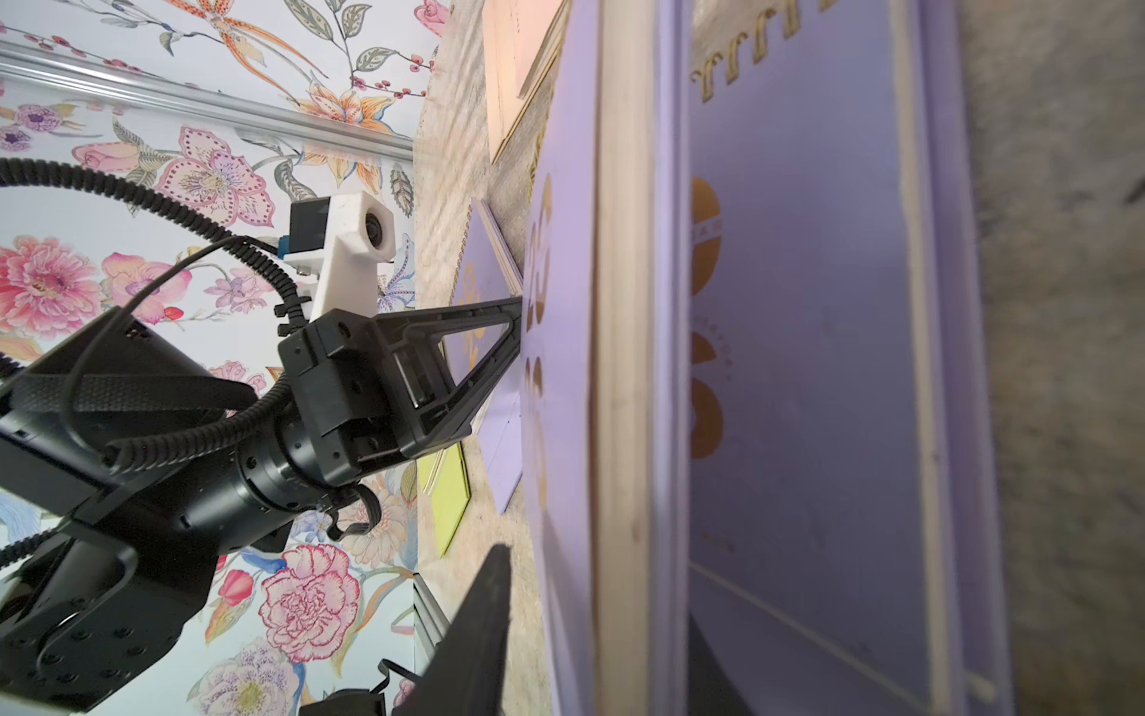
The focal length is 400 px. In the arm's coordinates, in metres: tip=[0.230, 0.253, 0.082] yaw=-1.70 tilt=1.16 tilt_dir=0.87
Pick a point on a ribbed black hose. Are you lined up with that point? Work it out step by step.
Ribbed black hose: at (133, 453)
Spot straight below the gripper: (755, 522)
Error right in the image ≈ -0.126 m
Error up in the image ≈ 0.013 m
Image right, in the arm's axes = (cos(yaw), sin(yaw)) = (cos(-1.70), sin(-1.70)) = (-0.129, -0.992)
Image up, in the arm's axes = (-sin(yaw), cos(yaw)) = (0.992, -0.129)
Move = error right · image right + error up · image up = -0.126 · (-0.129, -0.992) + 0.013 · (0.992, -0.129) = (0.029, 0.123) m
Target = tip + move = (0.230, 0.253) + (0.029, 0.123) = (0.259, 0.376) m
Length of the move = √(0.029² + 0.123²) = 0.126 m
Lined up (within 0.02 m)? 0.126 ≥ 0.02, so no
